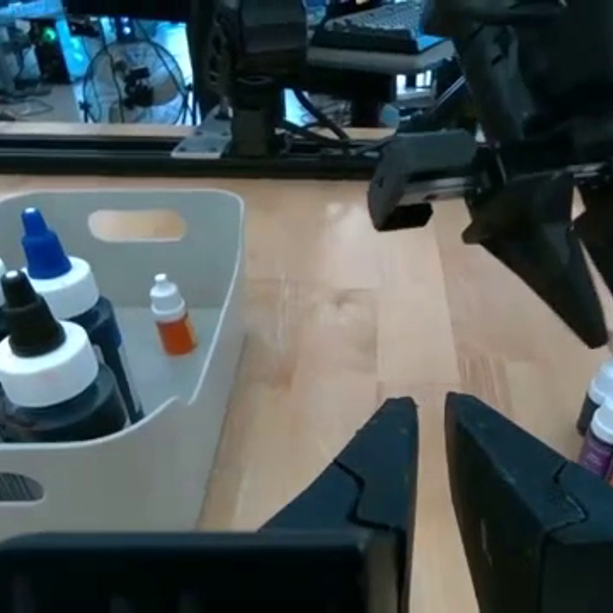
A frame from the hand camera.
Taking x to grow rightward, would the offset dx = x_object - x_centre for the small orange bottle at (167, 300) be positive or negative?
negative
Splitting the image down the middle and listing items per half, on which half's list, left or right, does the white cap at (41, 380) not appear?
right
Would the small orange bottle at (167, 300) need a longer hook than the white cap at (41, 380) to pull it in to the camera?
yes
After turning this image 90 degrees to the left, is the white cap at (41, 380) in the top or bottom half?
bottom
